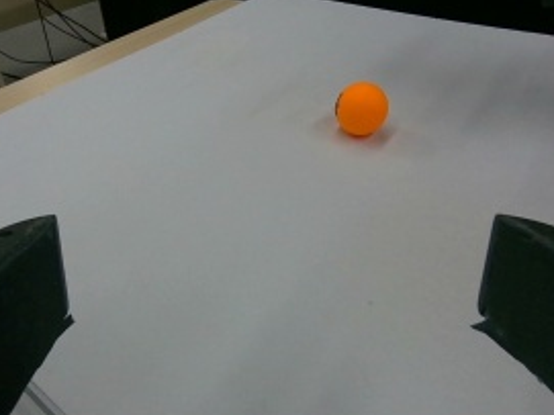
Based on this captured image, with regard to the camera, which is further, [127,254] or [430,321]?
[127,254]

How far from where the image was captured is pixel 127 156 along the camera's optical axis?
340 mm

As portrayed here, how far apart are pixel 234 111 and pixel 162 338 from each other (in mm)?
233

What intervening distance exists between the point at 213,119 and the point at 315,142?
0.306 ft

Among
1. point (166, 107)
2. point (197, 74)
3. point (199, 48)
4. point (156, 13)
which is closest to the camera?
point (166, 107)

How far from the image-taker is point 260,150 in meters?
0.350

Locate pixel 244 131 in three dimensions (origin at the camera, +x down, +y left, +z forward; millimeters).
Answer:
(-64, 28, 371)

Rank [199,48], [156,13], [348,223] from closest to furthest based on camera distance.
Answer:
[348,223] → [199,48] → [156,13]

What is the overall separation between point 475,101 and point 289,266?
0.868 ft

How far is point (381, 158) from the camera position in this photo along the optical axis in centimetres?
34.5

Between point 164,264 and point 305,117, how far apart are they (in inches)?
7.70

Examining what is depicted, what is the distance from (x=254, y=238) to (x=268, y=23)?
1.267 feet

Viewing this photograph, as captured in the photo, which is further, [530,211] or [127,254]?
[530,211]

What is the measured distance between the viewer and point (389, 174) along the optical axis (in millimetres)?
329

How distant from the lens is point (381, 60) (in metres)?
0.481

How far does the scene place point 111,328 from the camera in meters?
0.223

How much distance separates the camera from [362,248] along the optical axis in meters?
0.273

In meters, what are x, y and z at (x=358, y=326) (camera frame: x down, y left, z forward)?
(0.060, -0.041, 0.232)

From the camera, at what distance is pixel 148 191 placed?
30.9 centimetres

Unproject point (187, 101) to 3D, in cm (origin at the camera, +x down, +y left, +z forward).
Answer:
(-9.9, 8.5, 40.8)

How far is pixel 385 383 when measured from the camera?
0.688 feet

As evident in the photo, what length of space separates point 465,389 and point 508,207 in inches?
5.62

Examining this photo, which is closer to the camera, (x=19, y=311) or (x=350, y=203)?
(x=19, y=311)
